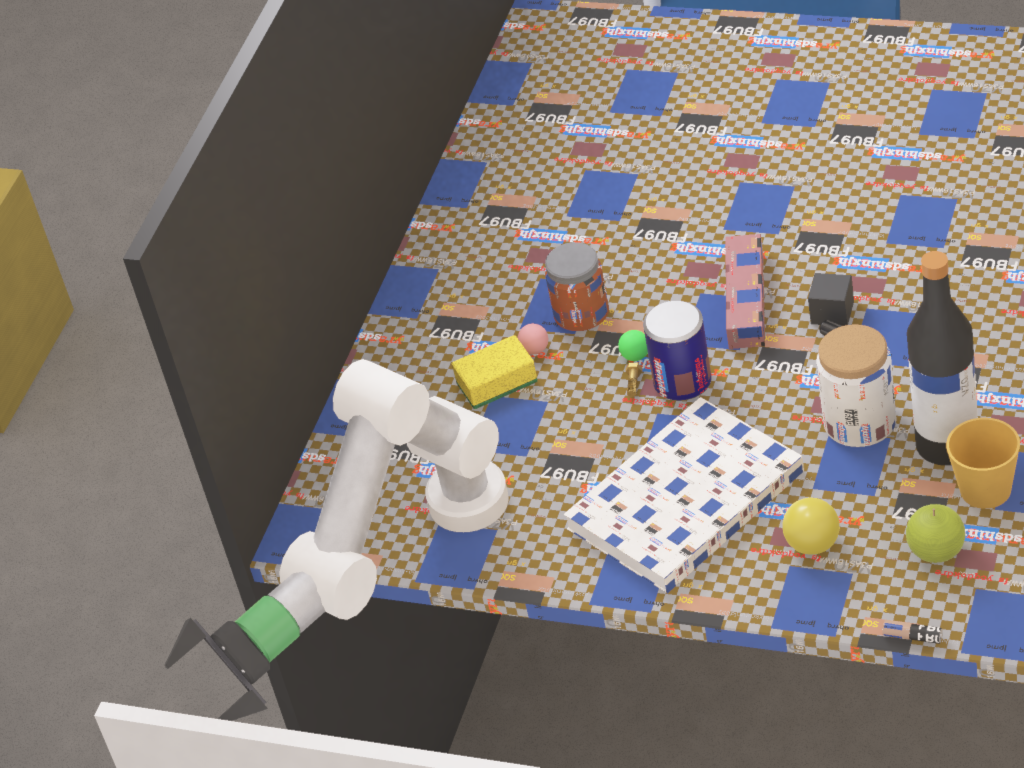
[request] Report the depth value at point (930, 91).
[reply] 12.5 feet
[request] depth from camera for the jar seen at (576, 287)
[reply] 11.5 feet
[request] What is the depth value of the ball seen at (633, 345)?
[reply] 11.4 feet
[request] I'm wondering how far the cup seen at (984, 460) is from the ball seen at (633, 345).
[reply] 1.6 feet
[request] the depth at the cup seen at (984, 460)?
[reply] 10.7 feet
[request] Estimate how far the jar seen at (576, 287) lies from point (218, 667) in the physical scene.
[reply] 3.8 feet
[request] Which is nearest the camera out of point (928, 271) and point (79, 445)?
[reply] Point (928, 271)
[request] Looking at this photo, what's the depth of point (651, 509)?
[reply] 10.8 feet
